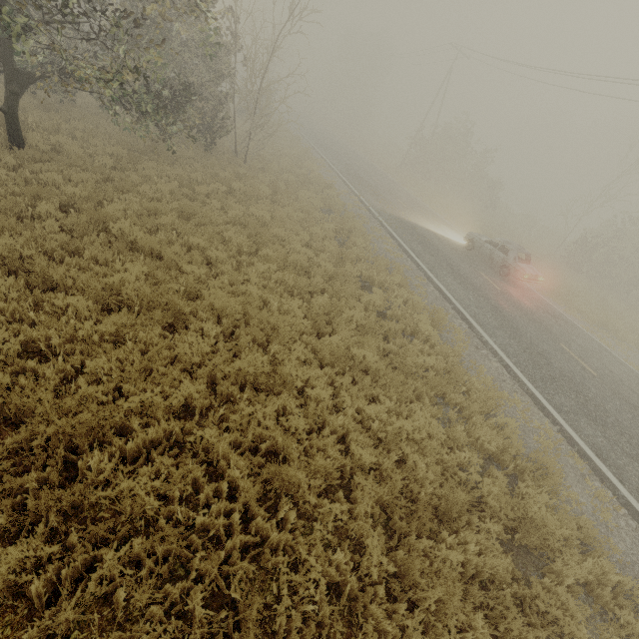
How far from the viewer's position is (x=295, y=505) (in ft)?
15.2

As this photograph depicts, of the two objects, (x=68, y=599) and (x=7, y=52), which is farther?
(x=7, y=52)

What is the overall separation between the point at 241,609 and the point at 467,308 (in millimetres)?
10860

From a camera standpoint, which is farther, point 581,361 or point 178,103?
point 178,103

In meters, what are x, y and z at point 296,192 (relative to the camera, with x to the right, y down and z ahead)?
(-1.23, -6.66, 16.70)

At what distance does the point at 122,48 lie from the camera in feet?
22.9

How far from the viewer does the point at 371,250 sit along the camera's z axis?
44.5ft

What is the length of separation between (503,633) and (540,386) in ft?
21.4

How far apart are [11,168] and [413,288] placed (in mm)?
12822

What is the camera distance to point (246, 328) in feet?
21.6

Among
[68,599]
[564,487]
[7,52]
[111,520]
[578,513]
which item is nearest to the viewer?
[68,599]

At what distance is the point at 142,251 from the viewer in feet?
25.7

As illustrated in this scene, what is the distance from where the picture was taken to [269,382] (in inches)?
229

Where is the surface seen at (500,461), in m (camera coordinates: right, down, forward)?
(3.59, 2.82, 6.33)

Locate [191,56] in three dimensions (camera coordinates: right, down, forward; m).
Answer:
(-5.37, -11.02, 13.38)

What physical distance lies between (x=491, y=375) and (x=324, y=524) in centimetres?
636

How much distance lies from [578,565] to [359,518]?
3.30 metres

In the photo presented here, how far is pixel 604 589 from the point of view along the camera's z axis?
4.80 metres

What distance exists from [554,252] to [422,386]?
2738cm

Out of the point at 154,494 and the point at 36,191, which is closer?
the point at 154,494

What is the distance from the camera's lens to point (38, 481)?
3.75 m

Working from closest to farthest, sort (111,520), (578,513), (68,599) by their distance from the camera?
(68,599) → (111,520) → (578,513)

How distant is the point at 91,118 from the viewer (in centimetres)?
1380
